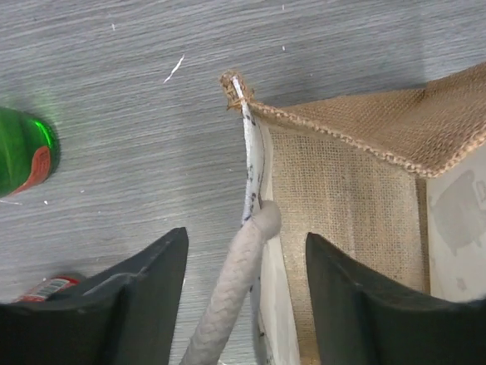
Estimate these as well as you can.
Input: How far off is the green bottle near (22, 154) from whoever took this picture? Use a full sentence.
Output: The estimated depth of the green bottle near (22, 154) from the camera is 8.8 inches.
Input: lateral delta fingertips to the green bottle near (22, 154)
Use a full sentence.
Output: The TCP must translate sideways to align with the green bottle near (22, 154), by 6.2 inches to the left.
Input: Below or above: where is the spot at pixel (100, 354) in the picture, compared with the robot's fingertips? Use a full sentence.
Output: In the picture, the spot at pixel (100, 354) is below the robot's fingertips.
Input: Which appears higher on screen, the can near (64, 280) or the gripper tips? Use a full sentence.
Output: In the image, the gripper tips appear higher than the can near (64, 280).
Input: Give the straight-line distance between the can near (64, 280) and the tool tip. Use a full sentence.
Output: The Euclidean distance from the gripper fingertips to the can near (64, 280) is 8.3 inches.
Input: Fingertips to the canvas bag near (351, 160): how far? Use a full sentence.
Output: The canvas bag near (351, 160) sits 5.1 inches from the gripper's fingertips.
